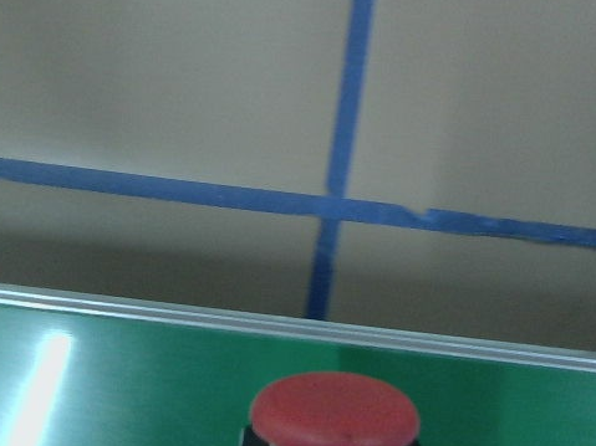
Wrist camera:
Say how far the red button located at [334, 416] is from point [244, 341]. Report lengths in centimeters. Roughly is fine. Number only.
7
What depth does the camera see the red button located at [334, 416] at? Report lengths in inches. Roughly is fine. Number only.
5
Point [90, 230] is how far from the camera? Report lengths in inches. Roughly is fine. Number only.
10
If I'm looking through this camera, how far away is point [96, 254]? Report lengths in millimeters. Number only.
266
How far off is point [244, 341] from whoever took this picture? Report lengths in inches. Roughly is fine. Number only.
8
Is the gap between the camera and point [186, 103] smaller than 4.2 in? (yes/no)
no
